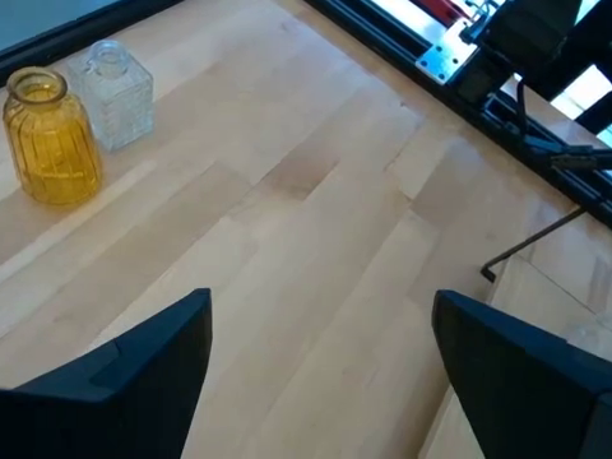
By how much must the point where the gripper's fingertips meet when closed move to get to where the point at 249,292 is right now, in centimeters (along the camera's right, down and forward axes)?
(-5.6, 3.6, 25.8)

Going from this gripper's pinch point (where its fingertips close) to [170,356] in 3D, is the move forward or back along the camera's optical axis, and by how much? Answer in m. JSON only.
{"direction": "back", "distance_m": 0.036}

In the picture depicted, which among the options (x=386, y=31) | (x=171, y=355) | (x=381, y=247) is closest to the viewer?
(x=171, y=355)

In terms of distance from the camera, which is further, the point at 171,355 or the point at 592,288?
the point at 592,288

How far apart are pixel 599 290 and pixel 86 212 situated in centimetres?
58.8

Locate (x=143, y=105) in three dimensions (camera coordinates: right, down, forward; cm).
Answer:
(-15.0, -11.4, 37.2)

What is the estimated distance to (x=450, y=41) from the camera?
64.9cm

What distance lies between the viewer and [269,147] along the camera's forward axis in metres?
0.457

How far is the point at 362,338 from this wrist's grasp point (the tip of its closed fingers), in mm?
291

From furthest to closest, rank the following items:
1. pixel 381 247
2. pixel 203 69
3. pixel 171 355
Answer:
pixel 203 69, pixel 381 247, pixel 171 355

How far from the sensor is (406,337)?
400 millimetres

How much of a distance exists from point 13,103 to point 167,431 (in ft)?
0.957

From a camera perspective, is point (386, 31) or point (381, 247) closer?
point (381, 247)

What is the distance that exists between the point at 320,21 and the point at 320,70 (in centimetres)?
10.7

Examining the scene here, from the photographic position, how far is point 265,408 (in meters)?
0.326

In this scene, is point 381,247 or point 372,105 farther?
point 372,105

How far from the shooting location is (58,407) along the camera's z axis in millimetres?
44

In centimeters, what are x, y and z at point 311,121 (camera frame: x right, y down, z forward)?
(0.6, -12.9, 49.7)

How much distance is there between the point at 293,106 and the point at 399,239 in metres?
0.202

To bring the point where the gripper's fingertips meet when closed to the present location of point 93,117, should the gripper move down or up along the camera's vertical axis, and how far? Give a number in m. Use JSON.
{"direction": "up", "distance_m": 0.118}

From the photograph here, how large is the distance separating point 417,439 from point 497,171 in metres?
0.374

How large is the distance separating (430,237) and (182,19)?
0.402 m

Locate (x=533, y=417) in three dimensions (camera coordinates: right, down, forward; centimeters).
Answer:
(3.9, 3.2, 7.1)

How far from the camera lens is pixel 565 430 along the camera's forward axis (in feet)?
0.212

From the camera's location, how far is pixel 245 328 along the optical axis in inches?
13.84

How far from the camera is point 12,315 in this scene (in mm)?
295

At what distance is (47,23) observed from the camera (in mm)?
418
